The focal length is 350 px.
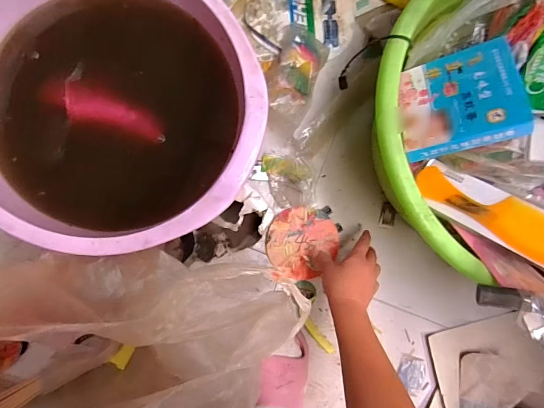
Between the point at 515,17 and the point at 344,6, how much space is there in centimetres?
30.5

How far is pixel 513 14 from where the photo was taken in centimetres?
41.8

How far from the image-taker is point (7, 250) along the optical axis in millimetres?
558

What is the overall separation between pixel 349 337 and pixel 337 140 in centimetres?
35.1

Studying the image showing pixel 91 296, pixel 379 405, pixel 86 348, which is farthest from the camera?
pixel 86 348

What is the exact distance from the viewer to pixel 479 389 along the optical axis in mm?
625

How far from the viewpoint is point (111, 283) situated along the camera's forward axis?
0.417 meters

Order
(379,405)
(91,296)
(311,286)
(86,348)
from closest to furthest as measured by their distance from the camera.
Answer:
(379,405), (91,296), (86,348), (311,286)

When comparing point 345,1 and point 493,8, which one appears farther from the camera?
point 345,1

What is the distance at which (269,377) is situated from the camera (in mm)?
531

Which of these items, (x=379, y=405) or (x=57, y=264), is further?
(x=57, y=264)

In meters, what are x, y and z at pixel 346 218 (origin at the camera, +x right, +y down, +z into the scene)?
(0.135, 0.027, 0.626)

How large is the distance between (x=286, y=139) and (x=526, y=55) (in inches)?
13.83

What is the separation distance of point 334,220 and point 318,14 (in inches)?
14.65

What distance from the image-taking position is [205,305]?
17.26 inches

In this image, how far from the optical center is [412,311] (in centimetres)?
63.0

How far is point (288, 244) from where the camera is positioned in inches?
23.68

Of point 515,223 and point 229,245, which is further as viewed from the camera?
point 229,245

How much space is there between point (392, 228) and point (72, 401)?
0.560 meters

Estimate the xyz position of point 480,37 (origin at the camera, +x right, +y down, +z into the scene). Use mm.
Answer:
(272, -217, 449)

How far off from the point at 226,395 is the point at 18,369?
336 millimetres

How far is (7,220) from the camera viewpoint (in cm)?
39.6

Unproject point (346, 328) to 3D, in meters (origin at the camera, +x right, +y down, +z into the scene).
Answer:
(0.094, 0.157, 0.435)
